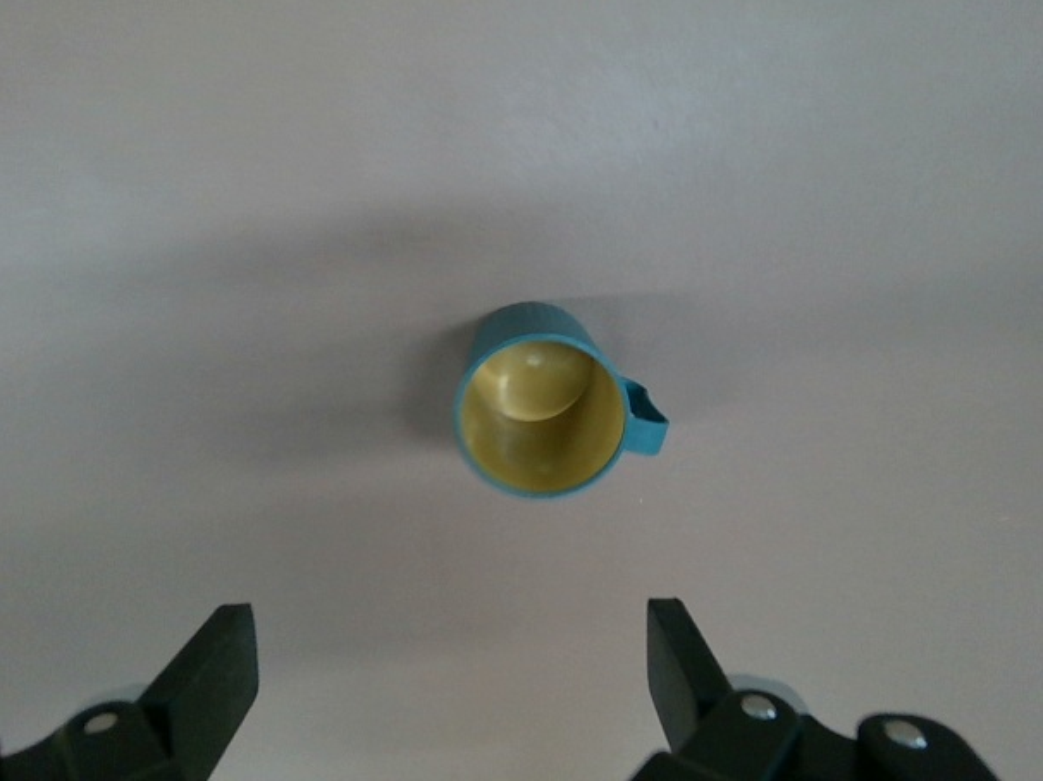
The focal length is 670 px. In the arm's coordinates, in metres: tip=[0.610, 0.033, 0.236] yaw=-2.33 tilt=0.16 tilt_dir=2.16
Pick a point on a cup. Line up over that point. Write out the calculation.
Cup: pixel (543, 399)
Spot straight below the gripper: (488, 363)
Offset right in the picture ≈ 0.031 m
Offset up in the picture ≈ -0.023 m
Picture right, in the arm's axes = (cos(yaw), sin(yaw)) = (cos(-2.33), sin(-2.33)) = (-0.688, -0.725)
Picture up, in the arm's axes = (-sin(yaw), cos(yaw)) = (0.725, -0.688)
Move = offset right × picture right + offset up × picture up = 0.031 × (-0.688, -0.725) + (-0.023) × (0.725, -0.688) = (-0.038, -0.007) m
New position = tip + move = (0.610, 0.033) + (-0.038, -0.007) = (0.572, 0.026) m
Distance to move = √((-0.038)² + (-0.007)²) = 0.039 m
Lined up before moving (within 0.02 m)? 0.039 ≥ 0.02, so no
